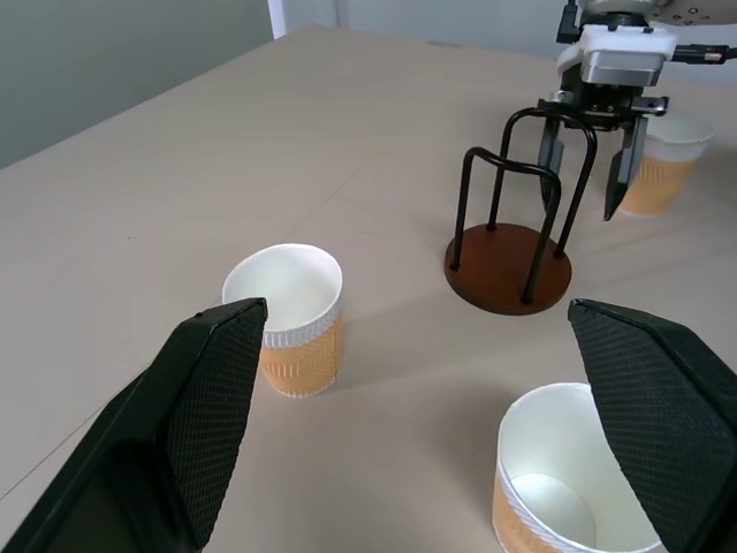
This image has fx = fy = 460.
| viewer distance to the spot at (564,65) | 324 mm |
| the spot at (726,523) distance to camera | 61 mm |
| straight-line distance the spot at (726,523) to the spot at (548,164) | 325 mm |
